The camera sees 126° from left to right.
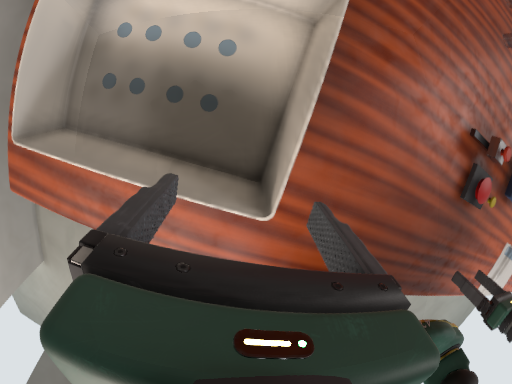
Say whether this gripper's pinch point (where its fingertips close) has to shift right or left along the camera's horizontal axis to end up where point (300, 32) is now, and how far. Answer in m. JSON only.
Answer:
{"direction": "right", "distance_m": 0.075}

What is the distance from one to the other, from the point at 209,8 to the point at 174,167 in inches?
9.62

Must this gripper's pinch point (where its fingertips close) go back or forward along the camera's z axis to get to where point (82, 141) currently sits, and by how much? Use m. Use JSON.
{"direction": "forward", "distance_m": 0.091}

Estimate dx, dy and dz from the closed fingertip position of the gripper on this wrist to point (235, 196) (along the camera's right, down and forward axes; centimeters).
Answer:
(-1.6, -0.3, 9.1)

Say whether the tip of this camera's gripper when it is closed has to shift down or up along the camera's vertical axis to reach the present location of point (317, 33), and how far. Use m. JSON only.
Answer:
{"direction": "up", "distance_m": 0.216}

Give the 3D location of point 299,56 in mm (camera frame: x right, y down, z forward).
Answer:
(64, -199, 299)

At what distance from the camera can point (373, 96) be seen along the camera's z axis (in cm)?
32.7

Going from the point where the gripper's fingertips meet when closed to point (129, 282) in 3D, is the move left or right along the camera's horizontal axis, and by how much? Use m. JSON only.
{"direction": "left", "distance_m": 0.026}

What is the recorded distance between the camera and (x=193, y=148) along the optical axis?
1.114 feet

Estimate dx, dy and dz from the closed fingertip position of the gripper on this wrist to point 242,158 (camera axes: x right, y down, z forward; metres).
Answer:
(-0.012, -0.059, 0.164)

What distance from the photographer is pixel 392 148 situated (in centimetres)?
36.0

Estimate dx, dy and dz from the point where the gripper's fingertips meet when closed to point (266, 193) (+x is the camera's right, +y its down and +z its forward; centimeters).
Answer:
(2.2, -0.6, 10.9)

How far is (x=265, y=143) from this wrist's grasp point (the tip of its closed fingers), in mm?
179

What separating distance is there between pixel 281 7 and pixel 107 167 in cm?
32.1

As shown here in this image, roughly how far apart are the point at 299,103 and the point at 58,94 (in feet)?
1.244

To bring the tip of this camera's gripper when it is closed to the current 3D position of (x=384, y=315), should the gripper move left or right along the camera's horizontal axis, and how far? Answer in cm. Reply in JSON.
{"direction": "right", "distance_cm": 4.9}

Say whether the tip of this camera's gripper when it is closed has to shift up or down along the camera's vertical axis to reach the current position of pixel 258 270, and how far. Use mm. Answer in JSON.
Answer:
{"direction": "down", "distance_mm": 17}

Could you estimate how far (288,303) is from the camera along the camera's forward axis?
0.060 meters

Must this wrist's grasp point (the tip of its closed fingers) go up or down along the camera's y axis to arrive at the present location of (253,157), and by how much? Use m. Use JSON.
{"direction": "up", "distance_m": 0.060}

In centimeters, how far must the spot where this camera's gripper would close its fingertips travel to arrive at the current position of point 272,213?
6.7
